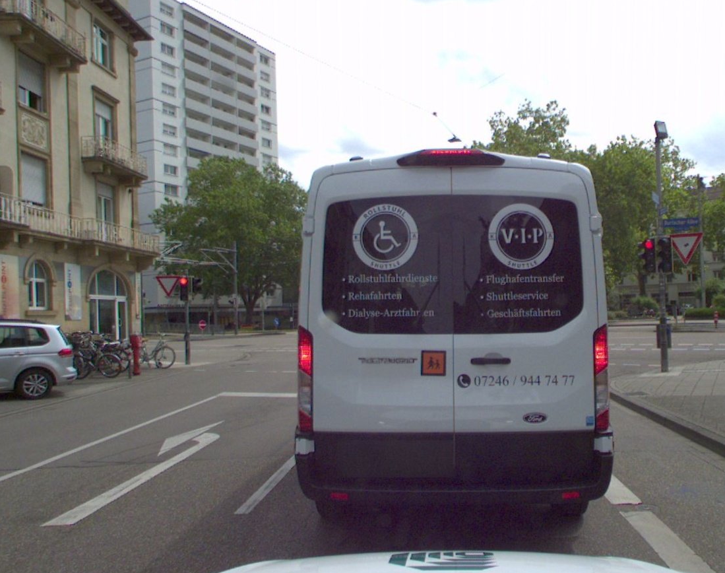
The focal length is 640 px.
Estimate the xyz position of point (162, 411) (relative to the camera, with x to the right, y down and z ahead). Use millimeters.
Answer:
(-3432, 2187, 11691)

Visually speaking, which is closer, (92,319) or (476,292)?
(476,292)

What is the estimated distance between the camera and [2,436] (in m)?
10.0

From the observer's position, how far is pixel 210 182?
269 feet

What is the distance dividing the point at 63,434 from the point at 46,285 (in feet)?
57.1

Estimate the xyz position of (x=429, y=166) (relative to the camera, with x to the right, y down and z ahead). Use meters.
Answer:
(0.43, -0.73, 3.95)

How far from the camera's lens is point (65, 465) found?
292 inches

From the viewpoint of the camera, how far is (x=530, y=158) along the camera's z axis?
3.94m

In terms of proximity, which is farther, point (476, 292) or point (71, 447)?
point (71, 447)

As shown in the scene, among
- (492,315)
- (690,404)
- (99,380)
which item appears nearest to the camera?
(492,315)

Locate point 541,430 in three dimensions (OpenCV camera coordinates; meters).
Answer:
(1.09, 0.85, 3.71)

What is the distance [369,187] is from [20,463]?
6.15 metres

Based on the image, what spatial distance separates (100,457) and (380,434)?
17.1ft

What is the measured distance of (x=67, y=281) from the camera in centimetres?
2665

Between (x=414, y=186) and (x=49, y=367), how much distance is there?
12.7 metres

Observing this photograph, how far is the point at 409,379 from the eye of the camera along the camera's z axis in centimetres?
386

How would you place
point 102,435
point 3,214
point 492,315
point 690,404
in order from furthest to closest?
point 3,214 > point 102,435 > point 690,404 > point 492,315

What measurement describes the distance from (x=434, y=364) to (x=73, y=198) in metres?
26.7

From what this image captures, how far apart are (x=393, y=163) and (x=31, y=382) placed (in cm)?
1268

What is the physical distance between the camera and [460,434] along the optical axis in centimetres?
374

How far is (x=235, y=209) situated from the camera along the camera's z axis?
7421cm

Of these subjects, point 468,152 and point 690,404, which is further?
point 690,404

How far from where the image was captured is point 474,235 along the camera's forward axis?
3881mm
